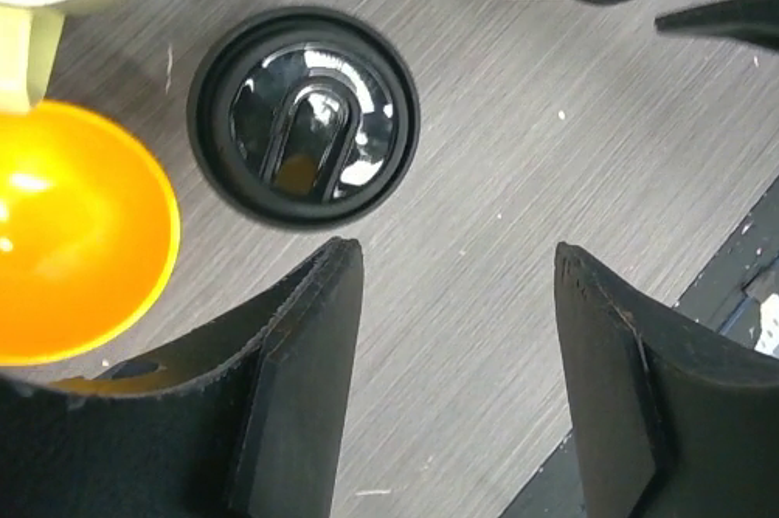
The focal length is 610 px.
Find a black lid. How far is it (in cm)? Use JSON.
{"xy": [304, 107], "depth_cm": 22.5}
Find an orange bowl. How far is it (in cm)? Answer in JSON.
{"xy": [73, 200], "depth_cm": 28.5}
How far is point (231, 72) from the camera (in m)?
0.212
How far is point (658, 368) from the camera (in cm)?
7.3
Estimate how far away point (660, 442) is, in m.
0.071
